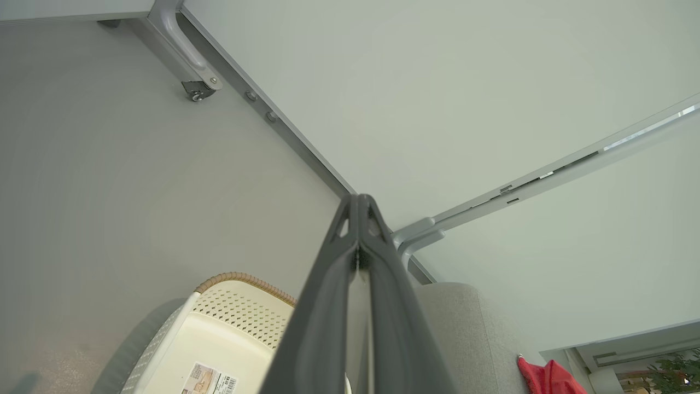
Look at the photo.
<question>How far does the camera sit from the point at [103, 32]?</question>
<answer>Maybe 55.6 cm.</answer>
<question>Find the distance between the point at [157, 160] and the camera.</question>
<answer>The depth is 53.2 cm.</answer>
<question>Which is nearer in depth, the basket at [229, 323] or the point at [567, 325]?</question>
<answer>Looks like the basket at [229, 323].</answer>
